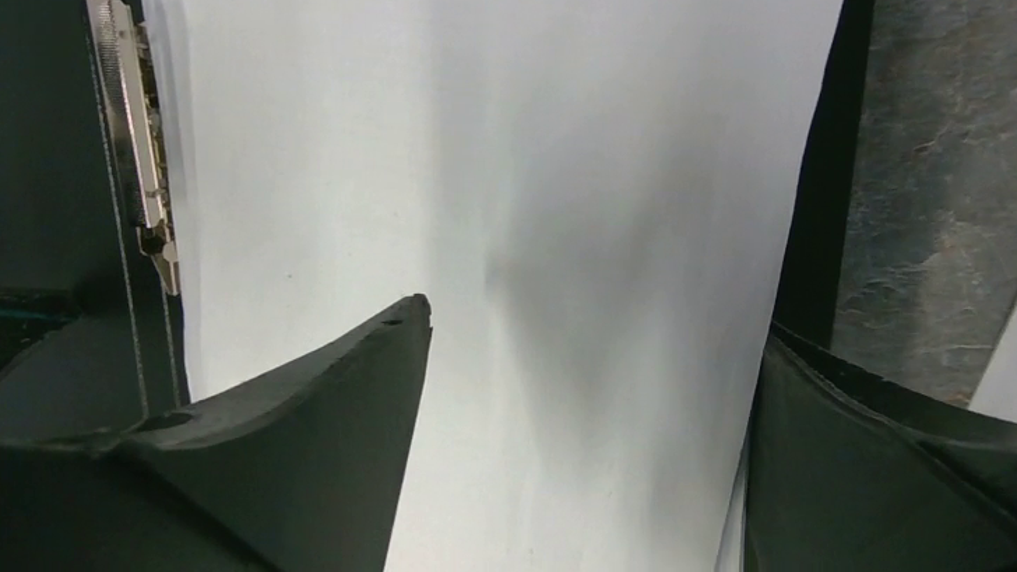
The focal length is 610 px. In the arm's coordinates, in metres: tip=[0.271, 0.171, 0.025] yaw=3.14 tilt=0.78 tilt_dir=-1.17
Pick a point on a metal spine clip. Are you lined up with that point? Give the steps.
Metal spine clip: at (118, 34)
Where the gripper would land if lowered straight down: (593, 290)
Offset right in the image ~ -0.167 m
Offset up in the image ~ 0.076 m
Image right, in the arm's axes = (cos(yaw), sin(yaw)) = (cos(3.14), sin(3.14)) = (-1.000, 0.002)
Image up, in the arm's axes = (-sin(yaw), cos(yaw)) = (-0.002, -1.000)
Move = offset right * image right + offset up * image up = -0.167 * (-1.000, 0.002) + 0.076 * (-0.002, -1.000) = (0.167, -0.076) m
Target = tip + move = (0.271, 0.171) + (0.167, -0.076) = (0.438, 0.095) m
Length of the move = sqrt(0.167**2 + (-0.076)**2) = 0.183 m
Lined up (within 0.02 m)? 0.183 >= 0.02, so no
